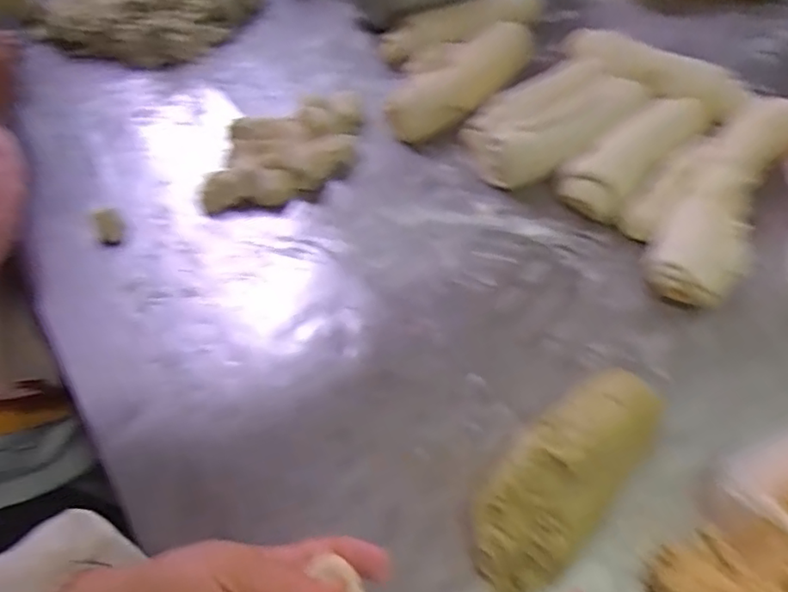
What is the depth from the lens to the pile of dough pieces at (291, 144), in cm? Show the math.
Opposite edges: (206, 179), (358, 131)
Real size parallel to the image plane ≈ 17.9 cm
Apparent size = √((358 − 206)² + (179 − 131)²) = 159 px
Focal length ≈ 590 px
Depth = focal length × real size ÷ apparent size = 590 × 17.9 ÷ 159 = 66.4 cm
